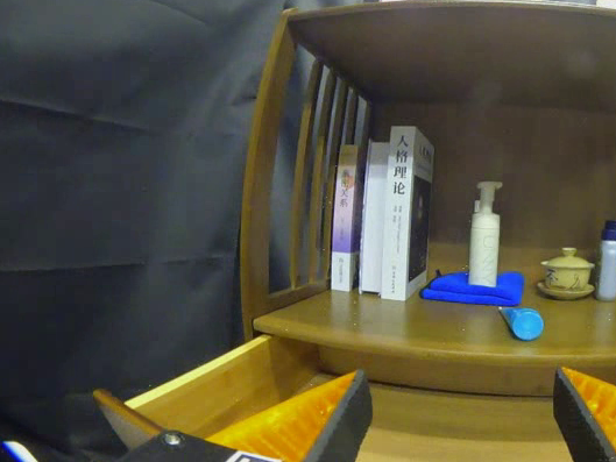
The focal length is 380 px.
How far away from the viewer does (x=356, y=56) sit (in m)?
0.455

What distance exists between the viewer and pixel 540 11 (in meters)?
0.254

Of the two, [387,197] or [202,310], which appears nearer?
[387,197]

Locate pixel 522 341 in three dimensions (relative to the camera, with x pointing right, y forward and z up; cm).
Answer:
(19.7, 31.1, -12.8)

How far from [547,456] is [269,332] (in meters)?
0.311

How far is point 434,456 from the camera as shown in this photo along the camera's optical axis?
0.943ft

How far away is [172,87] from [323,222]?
0.674m

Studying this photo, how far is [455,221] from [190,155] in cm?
71.4

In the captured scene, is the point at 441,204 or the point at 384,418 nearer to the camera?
the point at 384,418

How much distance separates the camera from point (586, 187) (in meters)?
0.512

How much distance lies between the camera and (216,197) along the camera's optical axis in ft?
3.338

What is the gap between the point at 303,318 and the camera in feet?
1.369

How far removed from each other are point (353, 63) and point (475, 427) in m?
0.541

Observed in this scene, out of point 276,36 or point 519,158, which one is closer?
point 276,36

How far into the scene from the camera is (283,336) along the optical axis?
411mm

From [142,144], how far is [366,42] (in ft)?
2.190

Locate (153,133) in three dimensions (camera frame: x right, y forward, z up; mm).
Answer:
(-415, 885, 262)

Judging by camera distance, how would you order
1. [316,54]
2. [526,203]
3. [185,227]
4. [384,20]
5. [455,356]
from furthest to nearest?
1. [185,227]
2. [526,203]
3. [316,54]
4. [384,20]
5. [455,356]

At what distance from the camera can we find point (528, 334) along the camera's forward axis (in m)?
0.307

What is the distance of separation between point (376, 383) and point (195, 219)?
70.2 cm

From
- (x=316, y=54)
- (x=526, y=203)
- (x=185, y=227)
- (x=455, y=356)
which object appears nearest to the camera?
(x=455, y=356)

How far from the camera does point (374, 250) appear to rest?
0.518 m

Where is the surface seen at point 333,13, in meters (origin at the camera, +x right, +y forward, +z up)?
(0.004, 0.348, 0.262)
